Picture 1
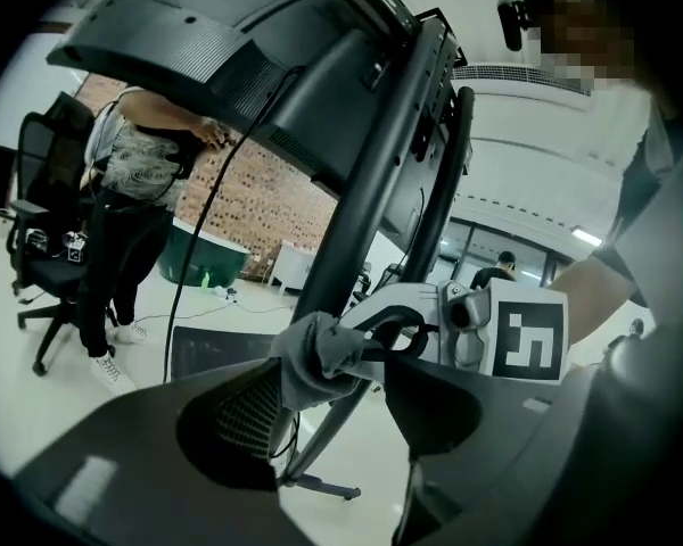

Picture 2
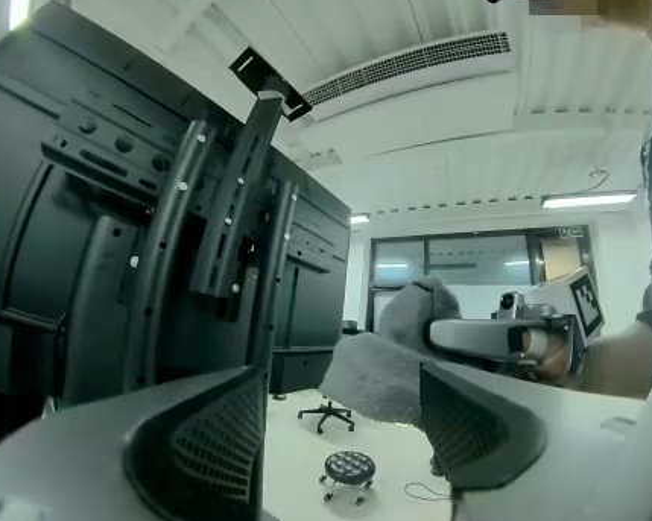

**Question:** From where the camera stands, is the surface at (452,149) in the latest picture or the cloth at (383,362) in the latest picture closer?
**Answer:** Looks like the cloth at (383,362) in the latest picture.

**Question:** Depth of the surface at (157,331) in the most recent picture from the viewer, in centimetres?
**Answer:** 27.6 centimeters from the camera.

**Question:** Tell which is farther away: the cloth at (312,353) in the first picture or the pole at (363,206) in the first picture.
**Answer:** The pole, it's more distant.

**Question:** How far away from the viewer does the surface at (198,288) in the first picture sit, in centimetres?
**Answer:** It's about 156.5 centimeters away.

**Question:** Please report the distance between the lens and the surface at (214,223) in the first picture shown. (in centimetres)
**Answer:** The depth is 199.1 centimeters.

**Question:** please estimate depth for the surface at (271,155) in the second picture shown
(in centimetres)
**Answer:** That's 63.7 centimeters.

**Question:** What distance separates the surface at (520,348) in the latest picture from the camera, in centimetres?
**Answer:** It's 13.9 centimeters away.

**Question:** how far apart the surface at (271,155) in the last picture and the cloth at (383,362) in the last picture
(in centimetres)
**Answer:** 65.0 centimeters or so.

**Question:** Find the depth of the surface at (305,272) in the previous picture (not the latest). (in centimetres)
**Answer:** Somewhere near 283.8 centimeters.

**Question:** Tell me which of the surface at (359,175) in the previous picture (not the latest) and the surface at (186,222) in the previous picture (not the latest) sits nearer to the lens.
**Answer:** Closer: the surface at (359,175) in the previous picture (not the latest)

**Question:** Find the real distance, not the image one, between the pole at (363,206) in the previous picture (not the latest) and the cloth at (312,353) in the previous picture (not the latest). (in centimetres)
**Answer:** Best guess: 14.0 centimeters.

